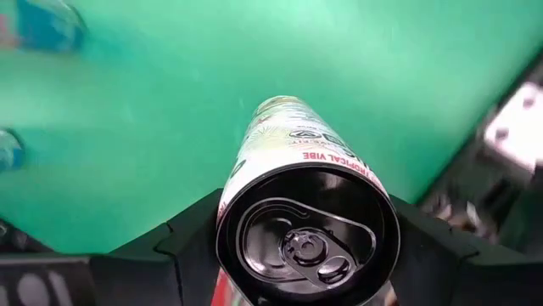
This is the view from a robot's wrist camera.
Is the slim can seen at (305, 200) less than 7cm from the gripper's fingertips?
yes
